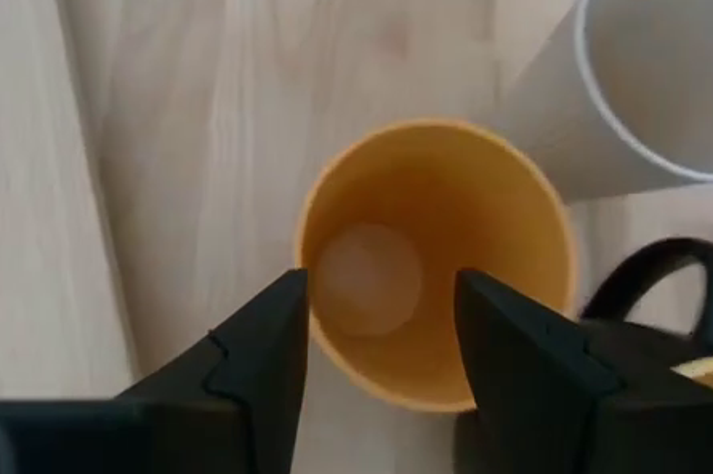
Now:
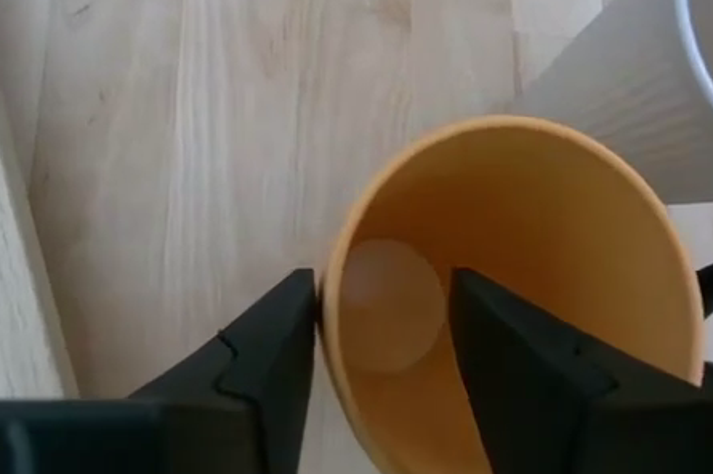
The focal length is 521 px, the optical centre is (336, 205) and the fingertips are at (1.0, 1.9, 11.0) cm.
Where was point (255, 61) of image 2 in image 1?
[277, 77]
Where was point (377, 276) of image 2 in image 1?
[366, 251]
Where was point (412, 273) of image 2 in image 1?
[397, 252]
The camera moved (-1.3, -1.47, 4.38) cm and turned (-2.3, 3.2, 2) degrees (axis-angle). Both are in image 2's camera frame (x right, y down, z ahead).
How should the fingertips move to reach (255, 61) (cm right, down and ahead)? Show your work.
In image 1: (277, 77)
Lens distortion: small
Without the rotation = (277, 77) rotated by (2.3, -3.2, -2) degrees = (242, 56)
Parallax in x = 242 - 255 = -13 px
Pixels from centre = 242 - 336 = -94 px
Depth = (focal length * move right - pixels from centre * move ahead) / parallax = (521 * (-1.3) - (-94) * 4.38) / (-13) = (-677.3 - (-411.72)) / (-13) = -265.58 / (-13) = 20.4 cm
Right of the camera = (x - centre x) * depth / focal length = (255 - 336) * 20.4 / 521 = -3.2 cm
Down from the camera = (y - centre y) * depth / focal length = (61 - 205) * 20.4 / 521 = -5.6 cm
Offset = (right, down, depth) - fingertips = (-3.2, -5.6, 20.4) - (1.0, 1.9, 11.0) = (-4.2, -7.5, 9.4) cm
If I closed now, would that point be between the fingertips? no
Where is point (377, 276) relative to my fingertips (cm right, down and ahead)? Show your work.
In image 1: (366, 251)
Lens distortion: small
Without the rotation = (366, 251) rotated by (2.3, -3.2, -2) degrees = (338, 229)
Parallax in y = 229 - 276 = -47 px
Pixels from centre = 229 - 205 = 24 px
Depth = (focal length * move down - pixels from centre * move ahead) / parallax = (521 * (-1.47) - 24 * 4.38) / (-47) = (-765.87 - 105.12) / (-47) = -870.99 / (-47) = 18.5 cm
Right of the camera = (x - centre x) * depth / focal length = (377 - 336) * 18.5 / 521 = 1.5 cm
Down from the camera = (y - centre y) * depth / focal length = (276 - 205) * 18.5 / 521 = 2.5 cm
Offset = (right, down, depth) - fingertips = (1.5, 2.5, 18.5) - (1.0, 1.9, 11.0) = (0.5, 0.6, 7.5) cm
If I closed now, would that point be between the fingertips? no
